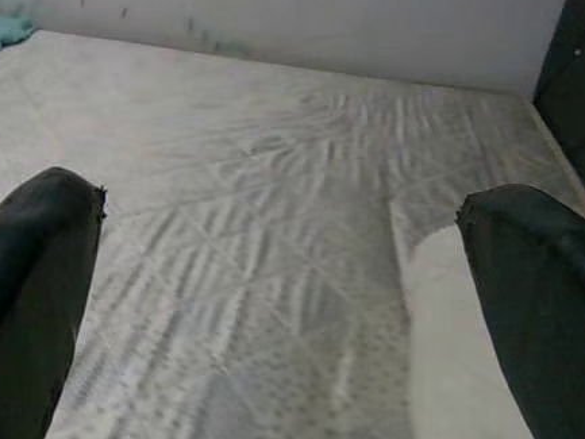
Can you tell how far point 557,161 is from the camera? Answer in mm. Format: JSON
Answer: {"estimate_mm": 1031}
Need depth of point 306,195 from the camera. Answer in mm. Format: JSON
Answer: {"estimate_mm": 864}
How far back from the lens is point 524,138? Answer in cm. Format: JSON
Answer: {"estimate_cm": 109.9}
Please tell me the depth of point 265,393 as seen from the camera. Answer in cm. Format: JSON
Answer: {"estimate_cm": 56.1}
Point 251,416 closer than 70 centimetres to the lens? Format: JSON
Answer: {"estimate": true}
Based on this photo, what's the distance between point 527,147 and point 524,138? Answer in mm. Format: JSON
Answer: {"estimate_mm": 40}
